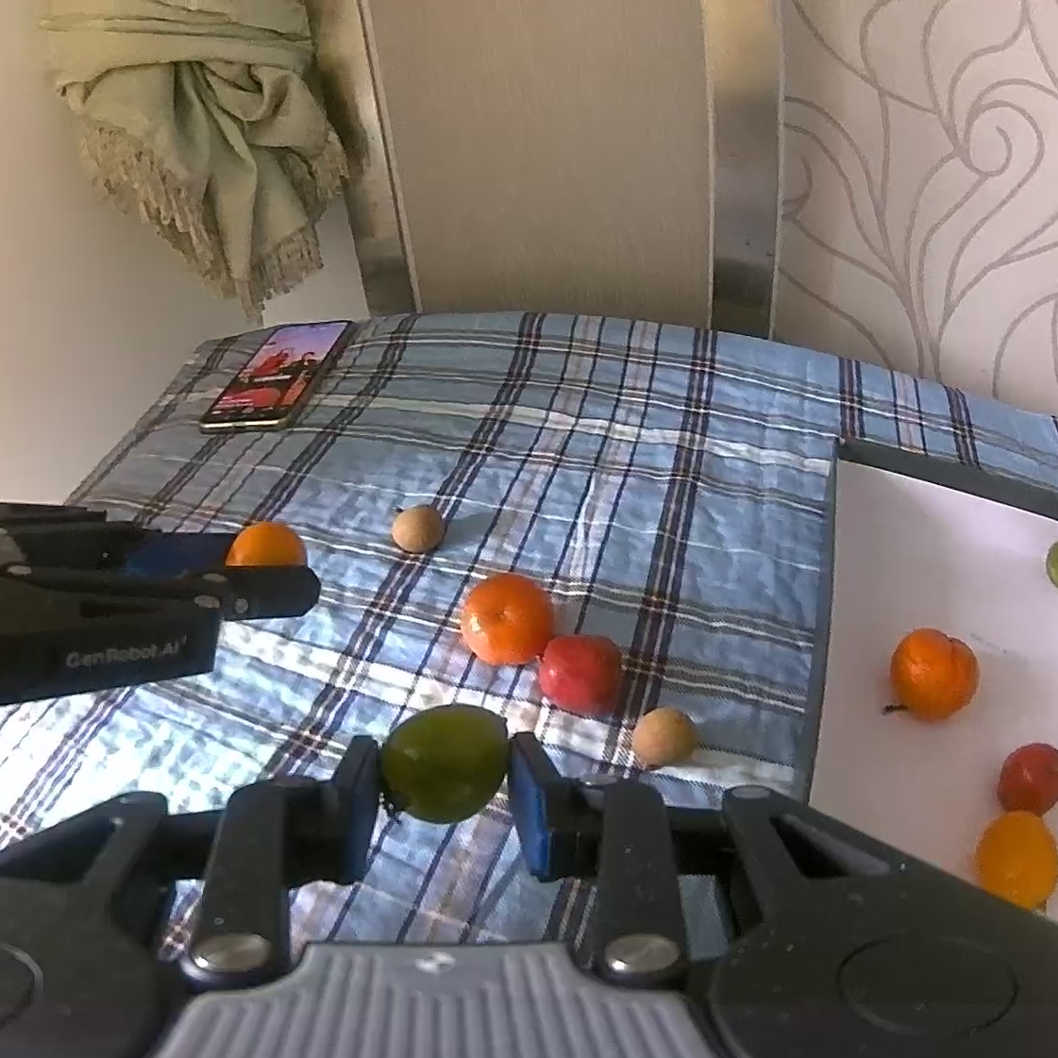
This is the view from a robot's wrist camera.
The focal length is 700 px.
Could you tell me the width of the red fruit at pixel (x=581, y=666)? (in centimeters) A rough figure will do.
It measures about 3 centimeters.
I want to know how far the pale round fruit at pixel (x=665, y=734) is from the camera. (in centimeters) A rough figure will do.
Around 24 centimeters.
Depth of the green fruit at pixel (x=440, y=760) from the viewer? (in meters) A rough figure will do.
Looks like 0.13 meters.
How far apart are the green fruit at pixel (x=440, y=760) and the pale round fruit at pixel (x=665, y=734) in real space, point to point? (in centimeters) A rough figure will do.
Around 14 centimeters, point to point.
